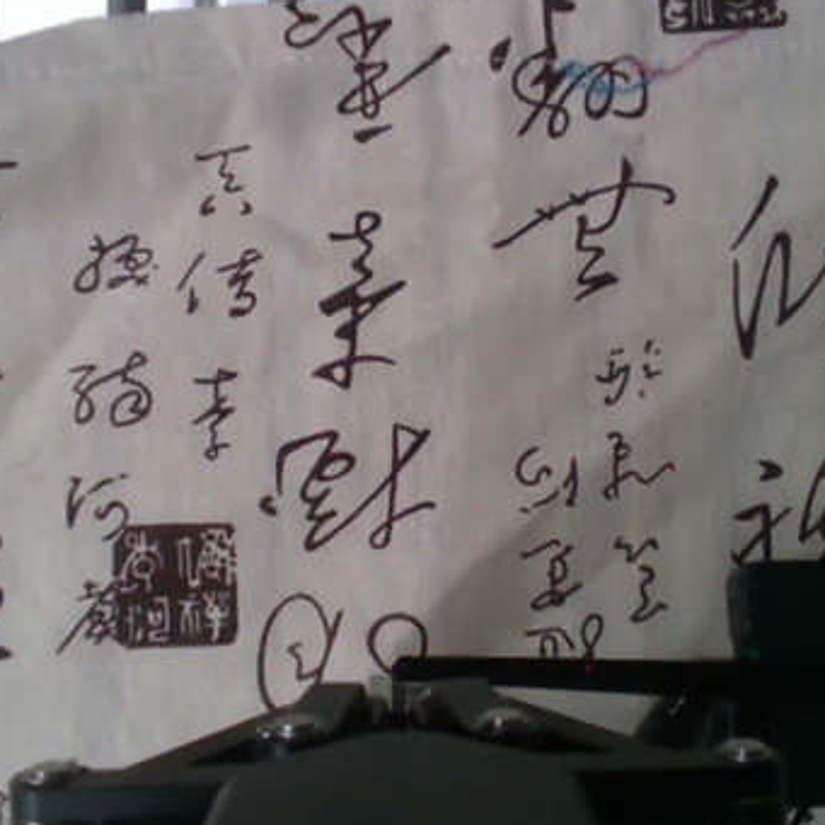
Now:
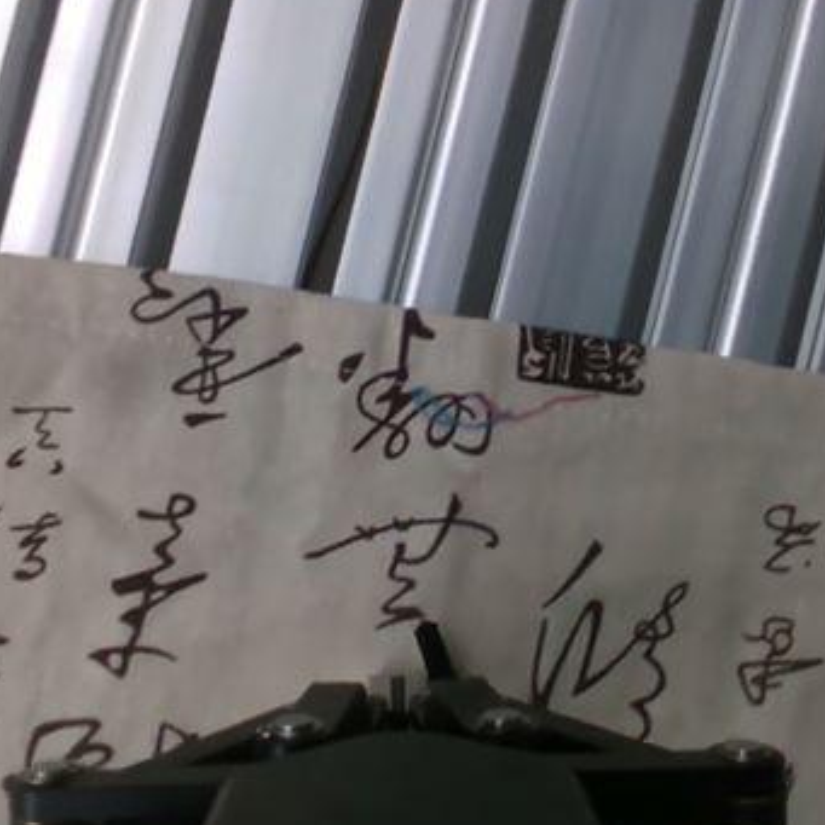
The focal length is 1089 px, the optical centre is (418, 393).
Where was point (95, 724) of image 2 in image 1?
[333, 435]
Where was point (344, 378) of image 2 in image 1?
[496, 67]
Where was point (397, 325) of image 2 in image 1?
[538, 4]
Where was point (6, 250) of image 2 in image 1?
[154, 9]
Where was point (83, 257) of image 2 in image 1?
[226, 2]
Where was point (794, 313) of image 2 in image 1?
out of view
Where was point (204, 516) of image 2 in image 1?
[391, 228]
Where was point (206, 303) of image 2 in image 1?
[352, 20]
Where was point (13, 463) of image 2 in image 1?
[205, 210]
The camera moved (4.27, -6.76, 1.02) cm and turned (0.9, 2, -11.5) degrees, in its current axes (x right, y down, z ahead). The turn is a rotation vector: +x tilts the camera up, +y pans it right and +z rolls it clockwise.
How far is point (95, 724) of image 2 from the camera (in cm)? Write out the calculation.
In image 1: (333, 435)
Lens distortion: small
With the camera's turn undone = (333, 435) rotated by (-0.9, -2, 11.5) degrees = (286, 431)
Shift in y = 431 - 724 = -293 px
Pixels from centre = 431 - 393 = 38 px
Depth = (focal length × move down - pixels from centre × move ahead) / shift = (1089 × (-6.76) - 38 × 1.02) / (-293) = (-7361.64 - 38.76) / (-293) = -7400.4 / (-293) = 25.3 cm
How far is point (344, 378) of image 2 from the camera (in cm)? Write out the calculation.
In image 1: (496, 67)
Lens distortion: small
With the camera's turn undone = (496, 67) rotated by (-0.9, -2, 11.5) degrees = (519, 104)
Shift in y = 104 - 378 = -274 px
Pixels from centre = 104 - 393 = -289 px
Depth = (focal length × move down - pixels from centre × move ahead) / shift = (1089 × (-6.76) - (-289) × 1.02) / (-274) = (-7361.64 - (-294.78)) / (-274) = -7066.86 / (-274) = 25.8 cm
